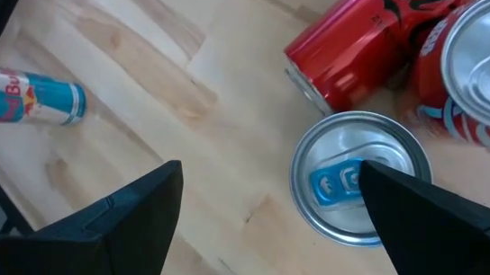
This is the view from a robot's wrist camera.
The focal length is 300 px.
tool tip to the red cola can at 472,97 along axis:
1.2 centimeters
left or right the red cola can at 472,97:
right
